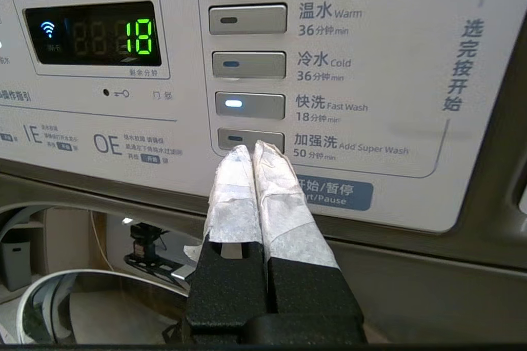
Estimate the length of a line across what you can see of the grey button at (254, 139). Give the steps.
Physical size ≈ 3.0 cm
Endpoints: (218, 139), (284, 140)
Size in the image = √((284 − 218)² + (140 − 139)²) = 66 px
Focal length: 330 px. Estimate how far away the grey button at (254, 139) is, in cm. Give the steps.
Distance from the camera = focal length × physical size ÷ size in the image = 330 × 3.0 ÷ 66 = 15.0 cm
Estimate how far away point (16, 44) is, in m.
0.172
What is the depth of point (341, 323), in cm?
6.5
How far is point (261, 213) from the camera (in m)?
0.097
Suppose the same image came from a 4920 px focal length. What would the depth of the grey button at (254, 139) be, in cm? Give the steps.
Distance from the camera = focal length × physical size ÷ size in the image = 4920 × 3.0 ÷ 66 = 223.6 cm
